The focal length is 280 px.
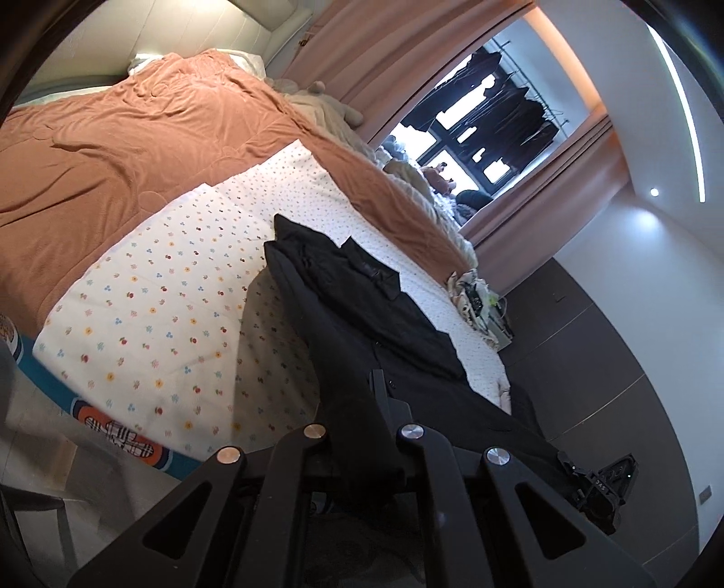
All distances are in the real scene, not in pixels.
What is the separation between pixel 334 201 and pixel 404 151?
155.1 centimetres

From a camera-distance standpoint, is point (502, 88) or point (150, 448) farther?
point (502, 88)

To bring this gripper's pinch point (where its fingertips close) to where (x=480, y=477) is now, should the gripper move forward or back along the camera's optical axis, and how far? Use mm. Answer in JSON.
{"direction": "back", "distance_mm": 68}

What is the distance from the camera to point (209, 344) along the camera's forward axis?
25.9 cm

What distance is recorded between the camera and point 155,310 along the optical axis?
0.750ft

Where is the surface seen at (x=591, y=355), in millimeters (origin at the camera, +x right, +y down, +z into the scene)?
(1629, 345, 1428)

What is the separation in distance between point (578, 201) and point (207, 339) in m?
2.583

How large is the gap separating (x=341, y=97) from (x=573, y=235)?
216.2 cm

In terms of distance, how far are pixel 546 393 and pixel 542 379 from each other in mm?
121

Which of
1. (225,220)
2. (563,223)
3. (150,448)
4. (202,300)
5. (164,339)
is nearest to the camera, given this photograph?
(150,448)

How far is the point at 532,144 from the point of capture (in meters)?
1.751

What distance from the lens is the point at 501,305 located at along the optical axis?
200.5 centimetres

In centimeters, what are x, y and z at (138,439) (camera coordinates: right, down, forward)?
(-17.5, 10.5, 14.9)

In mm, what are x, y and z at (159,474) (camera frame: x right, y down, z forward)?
(-156, 132, 146)

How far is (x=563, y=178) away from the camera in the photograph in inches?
60.49

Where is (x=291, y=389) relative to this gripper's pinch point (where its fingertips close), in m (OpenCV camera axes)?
(-0.078, 0.060, 0.172)

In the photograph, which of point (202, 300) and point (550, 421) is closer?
point (202, 300)

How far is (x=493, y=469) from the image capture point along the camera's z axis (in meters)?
0.061

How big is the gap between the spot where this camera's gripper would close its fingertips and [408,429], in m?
0.050

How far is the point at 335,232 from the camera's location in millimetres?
742

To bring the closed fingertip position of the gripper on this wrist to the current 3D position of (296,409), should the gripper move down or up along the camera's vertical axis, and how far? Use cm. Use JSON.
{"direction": "down", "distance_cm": 8.0}

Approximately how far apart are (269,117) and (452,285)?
103.0cm

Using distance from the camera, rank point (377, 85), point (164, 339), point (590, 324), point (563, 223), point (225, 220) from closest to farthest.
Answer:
1. point (164, 339)
2. point (225, 220)
3. point (377, 85)
4. point (590, 324)
5. point (563, 223)

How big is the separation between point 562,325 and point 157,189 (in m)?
2.382

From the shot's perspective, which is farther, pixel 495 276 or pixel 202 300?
pixel 495 276

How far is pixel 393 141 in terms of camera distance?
186.5 cm

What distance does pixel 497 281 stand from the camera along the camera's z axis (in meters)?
2.154
